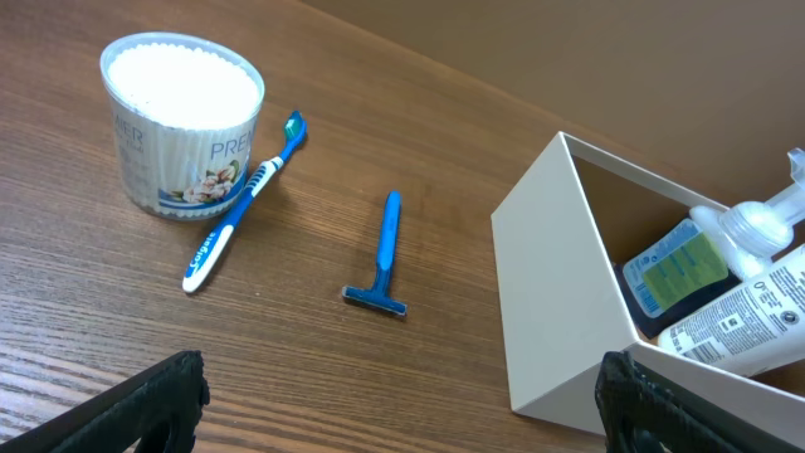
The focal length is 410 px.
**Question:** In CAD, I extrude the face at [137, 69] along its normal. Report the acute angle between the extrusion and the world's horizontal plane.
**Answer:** 85°

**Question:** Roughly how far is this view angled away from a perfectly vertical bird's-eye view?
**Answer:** 48°

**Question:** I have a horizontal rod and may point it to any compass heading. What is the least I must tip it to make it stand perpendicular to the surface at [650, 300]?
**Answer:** 1°

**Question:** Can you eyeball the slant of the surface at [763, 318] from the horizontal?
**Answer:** 88°

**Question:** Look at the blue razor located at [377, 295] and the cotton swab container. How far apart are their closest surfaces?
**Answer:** 9 cm

